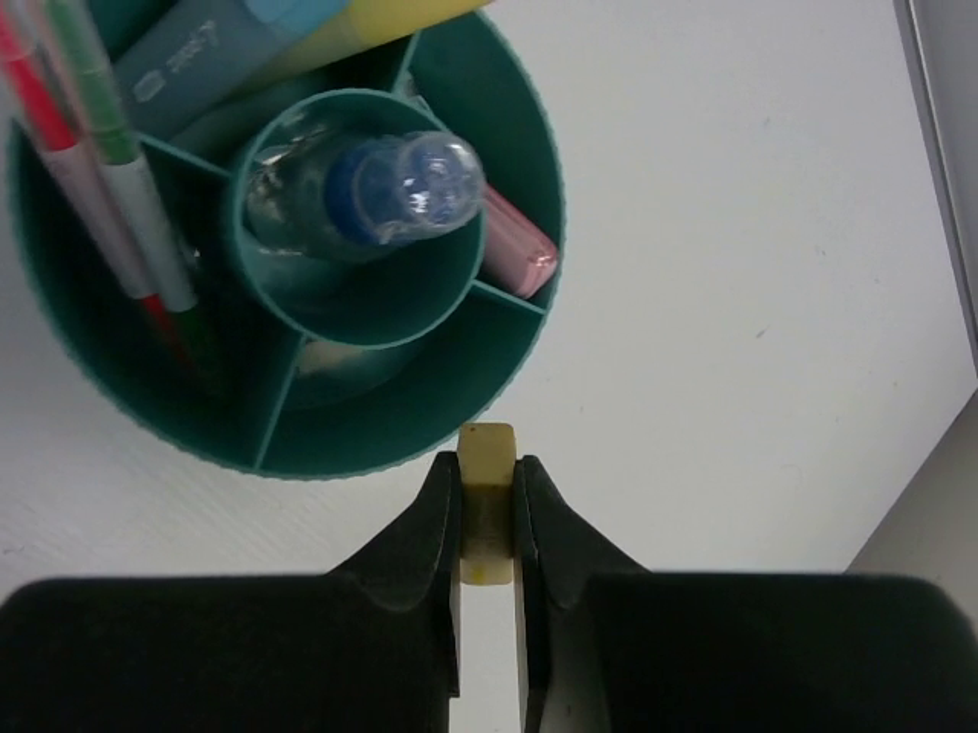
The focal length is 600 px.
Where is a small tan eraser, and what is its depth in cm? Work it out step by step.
Pixel: (486, 443)
Edge pixels: (486, 423), (486, 584)
Size in the image = 584 - 423 = 161 px
Physical size: about 3.5 cm
Depth = focal length * physical size / size in the image = 600 * 3.5 / 161 = 13.0 cm
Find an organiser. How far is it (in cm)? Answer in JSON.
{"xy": [408, 385], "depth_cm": 22.3}
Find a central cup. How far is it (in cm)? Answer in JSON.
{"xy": [382, 304], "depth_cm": 16.5}
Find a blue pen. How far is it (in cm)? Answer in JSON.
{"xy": [205, 46], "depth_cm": 15.3}
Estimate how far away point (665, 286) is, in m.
0.351
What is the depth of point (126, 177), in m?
0.134
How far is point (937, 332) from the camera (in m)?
0.516
